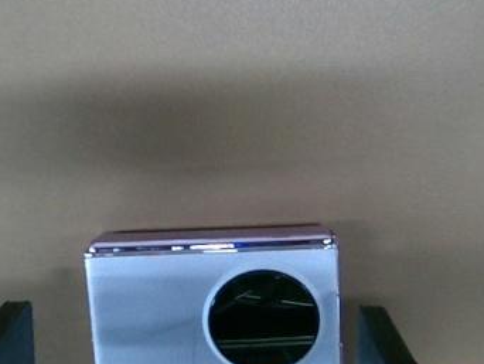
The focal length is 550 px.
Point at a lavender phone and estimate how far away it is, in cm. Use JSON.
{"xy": [215, 323], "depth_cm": 15.9}
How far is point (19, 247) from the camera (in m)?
0.173
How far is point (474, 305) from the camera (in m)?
0.173
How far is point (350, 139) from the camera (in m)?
0.166
